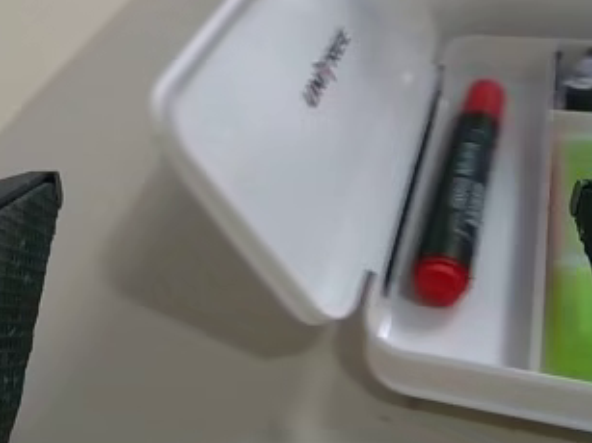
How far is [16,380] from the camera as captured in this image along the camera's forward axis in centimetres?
8.7

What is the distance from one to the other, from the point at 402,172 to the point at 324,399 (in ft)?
0.303

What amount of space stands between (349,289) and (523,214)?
7.4 cm

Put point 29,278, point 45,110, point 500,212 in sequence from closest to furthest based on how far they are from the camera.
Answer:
point 29,278
point 500,212
point 45,110

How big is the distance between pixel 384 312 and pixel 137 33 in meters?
0.258

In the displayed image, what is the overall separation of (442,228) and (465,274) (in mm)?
18

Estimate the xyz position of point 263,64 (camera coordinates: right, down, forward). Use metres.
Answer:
(-0.010, -0.049, 0.234)

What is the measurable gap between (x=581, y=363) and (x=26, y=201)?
0.531ft

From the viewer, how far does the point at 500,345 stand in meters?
0.226

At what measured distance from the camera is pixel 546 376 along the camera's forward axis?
20.0 cm

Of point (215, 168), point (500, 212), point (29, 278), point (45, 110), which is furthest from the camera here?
point (45, 110)

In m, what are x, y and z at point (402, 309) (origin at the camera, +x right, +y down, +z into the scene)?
(0.032, 0.027, 0.240)

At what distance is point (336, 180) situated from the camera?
0.819 ft

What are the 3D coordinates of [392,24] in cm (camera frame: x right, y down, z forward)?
(4.1, -8.4, 31.8)

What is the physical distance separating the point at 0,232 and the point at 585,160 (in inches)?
9.02

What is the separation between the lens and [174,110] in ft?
0.625

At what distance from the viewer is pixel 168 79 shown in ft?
0.620

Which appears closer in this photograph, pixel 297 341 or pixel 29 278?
pixel 29 278

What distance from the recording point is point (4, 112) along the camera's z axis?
0.375 metres

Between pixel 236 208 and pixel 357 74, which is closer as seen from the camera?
pixel 236 208

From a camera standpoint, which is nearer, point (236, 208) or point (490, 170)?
point (236, 208)

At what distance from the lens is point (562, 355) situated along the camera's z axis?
209mm

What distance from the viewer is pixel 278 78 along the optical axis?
9.38 inches
